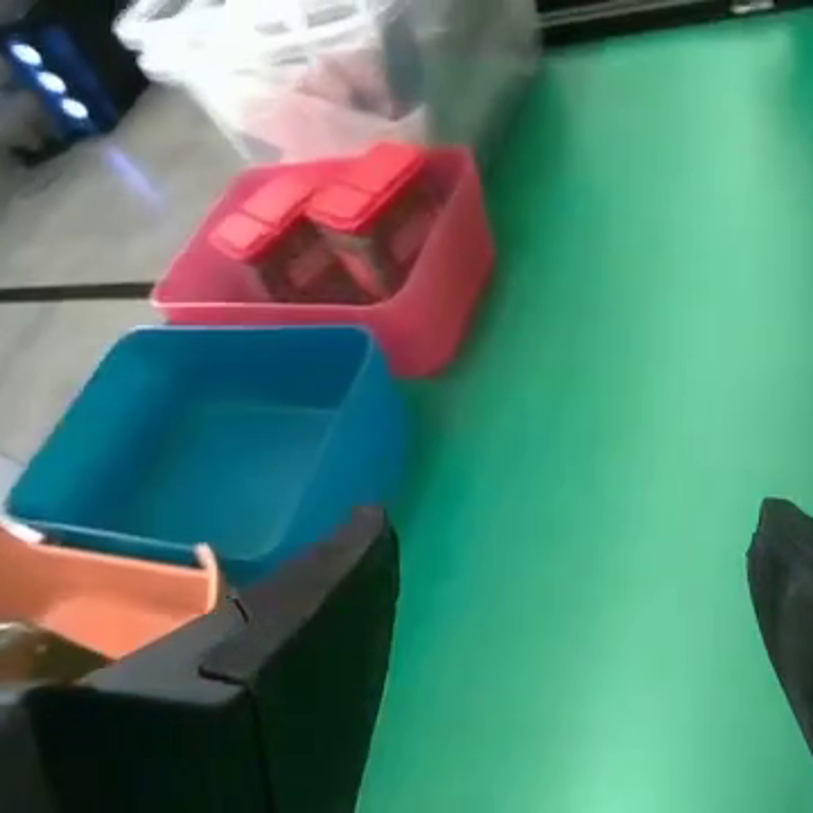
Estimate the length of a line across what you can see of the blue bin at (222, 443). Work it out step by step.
Actual size ≈ 20.5 cm
Edges: (35, 456), (403, 456)
Size in the image = 403 - 35 = 368 px
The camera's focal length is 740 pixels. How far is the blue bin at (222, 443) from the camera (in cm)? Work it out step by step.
Distance from the camera = focal length * actual size / size in the image = 740 * 20.5 / 368 = 41.2 cm
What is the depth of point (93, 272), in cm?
255.5
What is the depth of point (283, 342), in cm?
39.6
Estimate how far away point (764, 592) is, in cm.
9.8
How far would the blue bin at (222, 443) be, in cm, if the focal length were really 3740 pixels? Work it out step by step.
Distance from the camera = focal length * actual size / size in the image = 3740 * 20.5 / 368 = 208.3 cm
